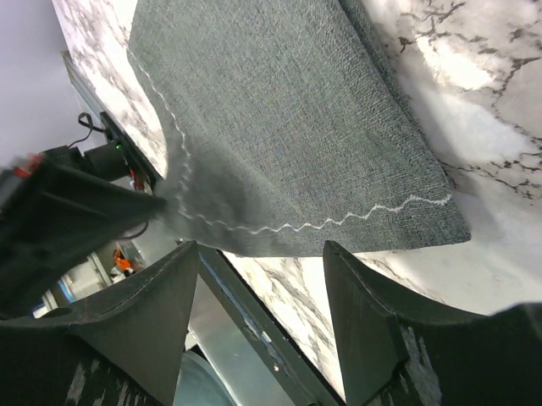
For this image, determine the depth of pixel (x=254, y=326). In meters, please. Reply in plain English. Pixel (x=254, y=326) has a depth from the camera of 0.45 meters.
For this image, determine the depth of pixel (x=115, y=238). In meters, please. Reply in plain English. Pixel (x=115, y=238) has a depth from the camera of 0.24 meters.
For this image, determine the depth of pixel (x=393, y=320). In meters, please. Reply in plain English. Pixel (x=393, y=320) has a depth from the camera of 0.06 meters.
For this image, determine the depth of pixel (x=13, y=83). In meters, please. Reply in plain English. Pixel (x=13, y=83) has a depth from the camera of 0.65 meters.
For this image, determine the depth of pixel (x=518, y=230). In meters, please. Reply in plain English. Pixel (x=518, y=230) has a depth from the camera of 0.13 meters.
